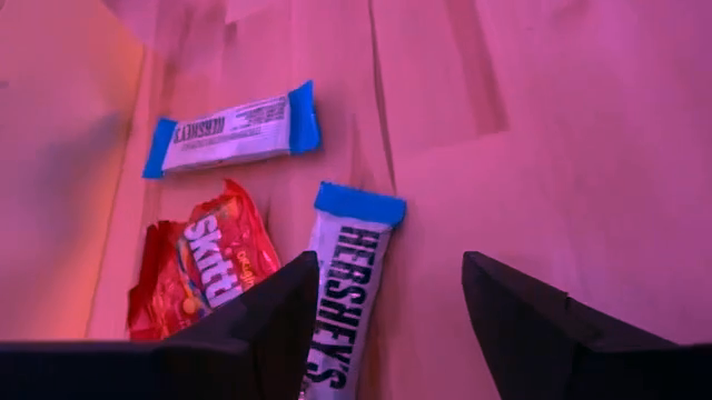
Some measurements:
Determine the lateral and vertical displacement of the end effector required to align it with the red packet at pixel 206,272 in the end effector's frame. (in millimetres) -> left by 70 and down by 19
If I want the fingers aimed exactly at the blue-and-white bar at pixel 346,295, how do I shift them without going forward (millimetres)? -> left by 14 and down by 12
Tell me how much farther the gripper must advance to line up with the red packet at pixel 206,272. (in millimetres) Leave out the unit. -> 26
